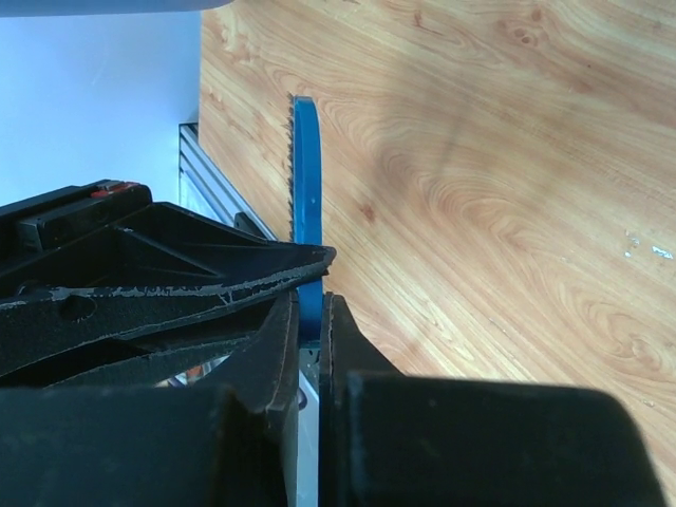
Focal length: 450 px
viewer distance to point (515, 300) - 27.4 cm
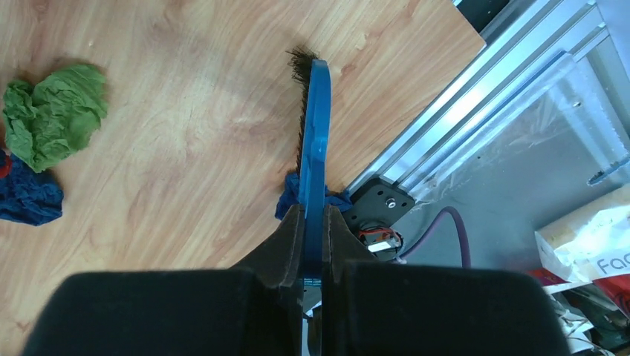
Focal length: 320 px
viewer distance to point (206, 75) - 21.6 cm
